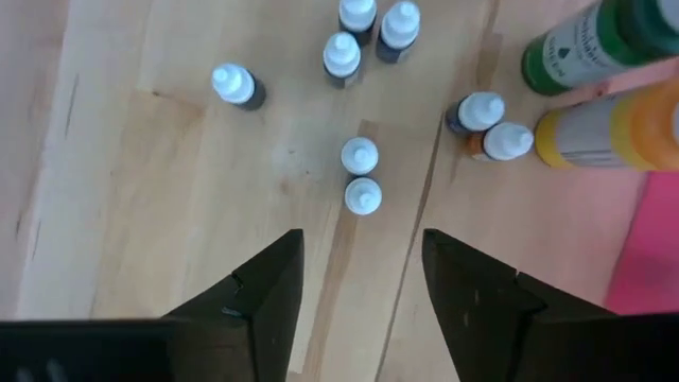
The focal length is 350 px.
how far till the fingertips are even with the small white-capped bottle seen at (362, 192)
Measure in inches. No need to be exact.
2in
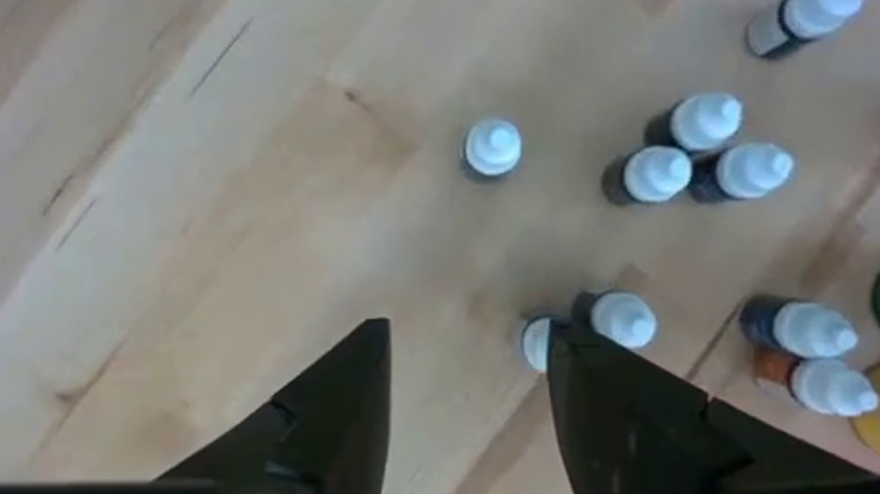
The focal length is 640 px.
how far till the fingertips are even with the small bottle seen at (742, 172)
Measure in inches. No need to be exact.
4in
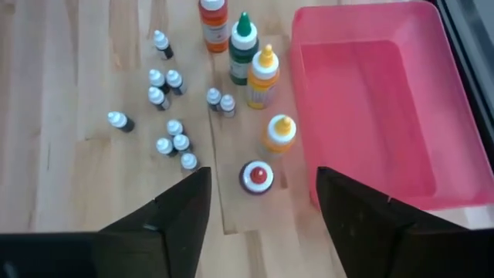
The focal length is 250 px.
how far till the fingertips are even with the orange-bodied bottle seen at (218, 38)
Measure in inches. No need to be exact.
10in
